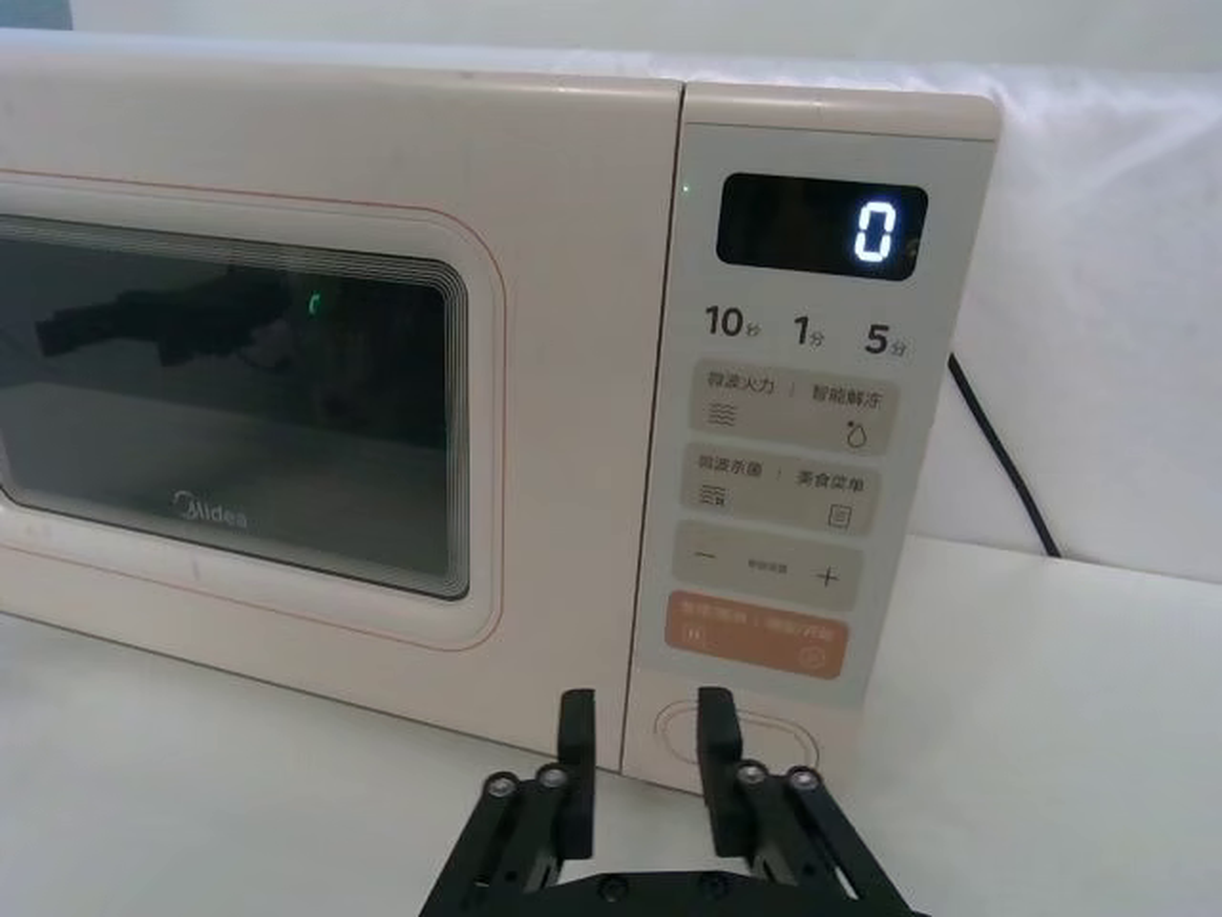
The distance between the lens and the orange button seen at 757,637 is 9.8 inches.
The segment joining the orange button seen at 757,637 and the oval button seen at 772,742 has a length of 1.7 inches.
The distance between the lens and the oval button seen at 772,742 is 10.3 inches.
